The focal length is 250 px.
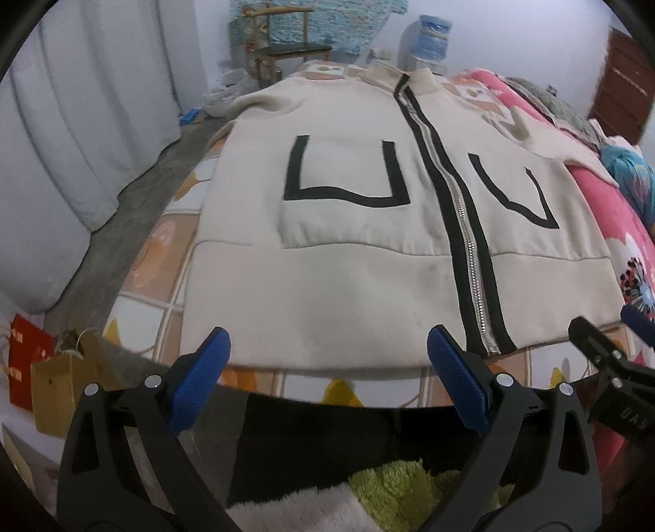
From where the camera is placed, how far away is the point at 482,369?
0.232 feet

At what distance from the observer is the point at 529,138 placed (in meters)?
0.314

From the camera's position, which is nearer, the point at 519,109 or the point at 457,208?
the point at 457,208

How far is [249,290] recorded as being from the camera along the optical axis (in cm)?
17.6

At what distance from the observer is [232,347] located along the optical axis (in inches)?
6.09

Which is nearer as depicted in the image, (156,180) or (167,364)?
(167,364)

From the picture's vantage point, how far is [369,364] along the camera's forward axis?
0.508 ft

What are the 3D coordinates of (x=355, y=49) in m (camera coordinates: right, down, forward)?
(0.209, -1.659, 1.448)

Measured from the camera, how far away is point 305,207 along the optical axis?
0.710 ft

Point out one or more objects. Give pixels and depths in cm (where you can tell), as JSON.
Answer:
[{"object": "patterned orange sheet", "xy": [156, 262], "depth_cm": 19.5}, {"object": "cream zip jacket", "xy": [347, 282], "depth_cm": 17.7}, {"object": "wooden chair", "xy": [286, 45]}]

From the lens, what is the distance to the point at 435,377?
0.152 meters

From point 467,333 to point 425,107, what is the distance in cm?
40.4

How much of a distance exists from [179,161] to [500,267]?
1.421 m

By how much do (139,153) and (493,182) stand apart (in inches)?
63.03

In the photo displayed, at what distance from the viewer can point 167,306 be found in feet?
0.573

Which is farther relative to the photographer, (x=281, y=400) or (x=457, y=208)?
(x=457, y=208)

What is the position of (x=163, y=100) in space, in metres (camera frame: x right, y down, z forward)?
(-1.065, -1.032, 1.108)

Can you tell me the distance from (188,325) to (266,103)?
0.345m
